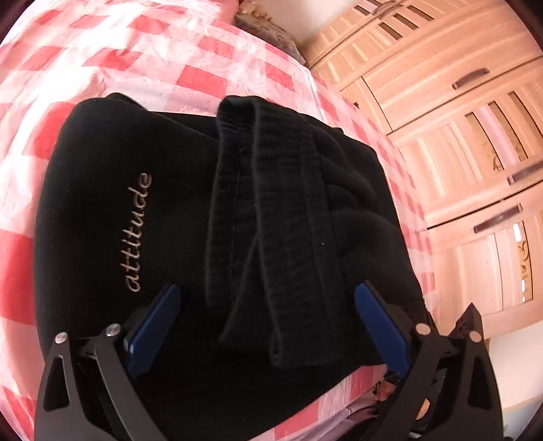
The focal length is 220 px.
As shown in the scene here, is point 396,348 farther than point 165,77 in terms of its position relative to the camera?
No

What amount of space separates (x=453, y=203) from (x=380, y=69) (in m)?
0.736

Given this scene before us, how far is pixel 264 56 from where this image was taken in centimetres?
26.5

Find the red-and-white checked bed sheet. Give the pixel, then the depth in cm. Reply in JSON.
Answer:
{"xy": [207, 74], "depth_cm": 17.5}

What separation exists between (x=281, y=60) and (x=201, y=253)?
0.341 meters

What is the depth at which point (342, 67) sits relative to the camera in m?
0.983

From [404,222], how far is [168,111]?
1.441 feet

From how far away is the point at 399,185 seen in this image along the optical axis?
449mm

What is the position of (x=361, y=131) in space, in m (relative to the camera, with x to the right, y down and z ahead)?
(0.183, -0.182, 0.394)

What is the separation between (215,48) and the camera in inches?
8.00

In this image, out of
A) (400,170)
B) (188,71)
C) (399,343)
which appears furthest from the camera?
(400,170)

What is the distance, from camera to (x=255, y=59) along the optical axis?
24.8cm

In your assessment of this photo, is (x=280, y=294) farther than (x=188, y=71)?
No

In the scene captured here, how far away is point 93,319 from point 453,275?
0.812 meters

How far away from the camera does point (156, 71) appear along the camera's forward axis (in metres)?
0.135

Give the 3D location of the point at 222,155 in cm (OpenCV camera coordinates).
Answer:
(-3.0, -4.0, 12.9)

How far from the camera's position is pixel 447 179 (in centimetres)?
56.0

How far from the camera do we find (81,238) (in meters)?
0.071

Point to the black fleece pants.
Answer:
(157, 218)
